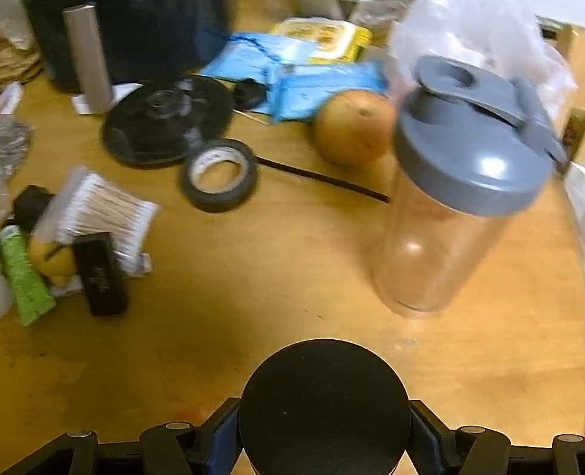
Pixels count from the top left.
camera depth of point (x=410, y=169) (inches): 9.0
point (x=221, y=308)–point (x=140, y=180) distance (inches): 6.8
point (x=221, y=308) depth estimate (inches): 14.1
